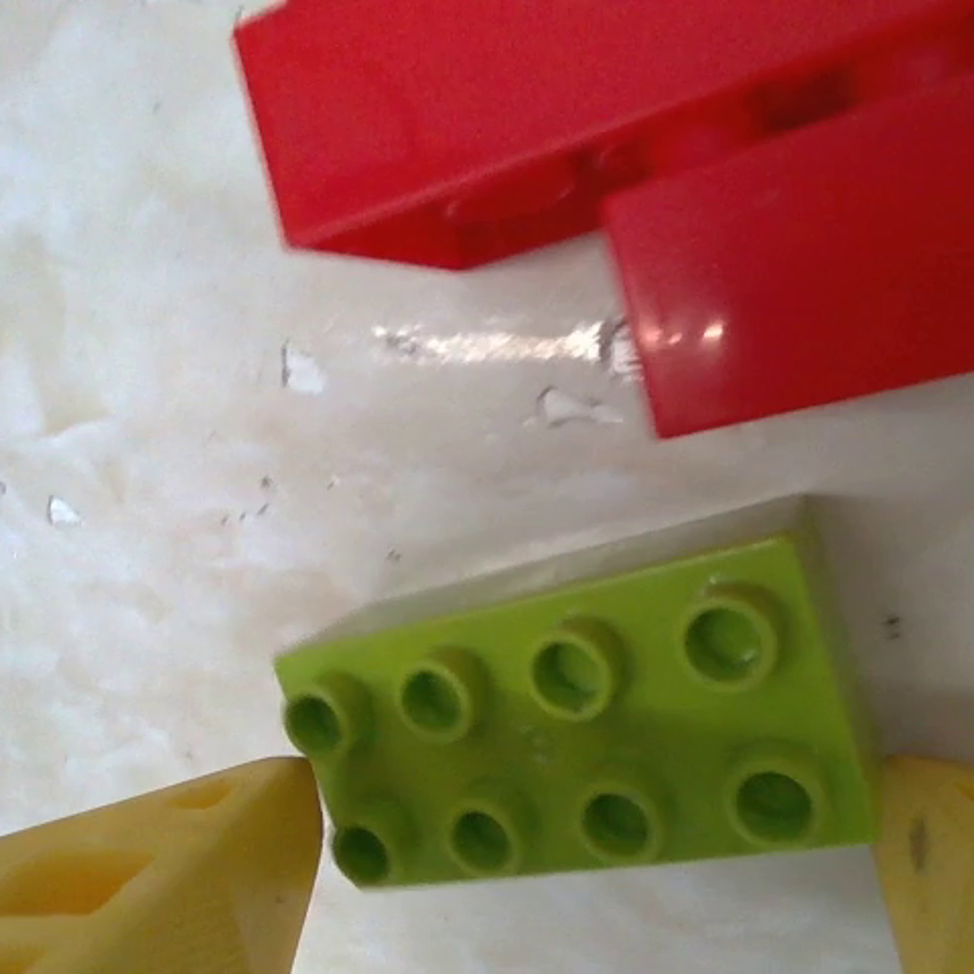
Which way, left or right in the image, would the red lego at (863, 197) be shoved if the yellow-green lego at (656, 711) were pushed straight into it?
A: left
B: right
B

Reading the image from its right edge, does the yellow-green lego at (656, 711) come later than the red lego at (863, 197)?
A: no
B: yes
B

